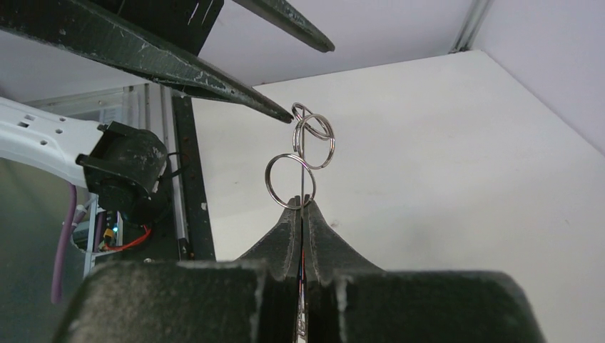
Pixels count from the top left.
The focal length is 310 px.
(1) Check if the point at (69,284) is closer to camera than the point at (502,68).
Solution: yes
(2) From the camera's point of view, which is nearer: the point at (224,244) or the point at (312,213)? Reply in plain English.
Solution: The point at (312,213) is closer.
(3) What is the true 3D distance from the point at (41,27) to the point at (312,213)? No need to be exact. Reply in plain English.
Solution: It's about 12 centimeters.
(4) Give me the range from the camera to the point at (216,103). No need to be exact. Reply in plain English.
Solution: It's roughly 60 centimeters from the lens.
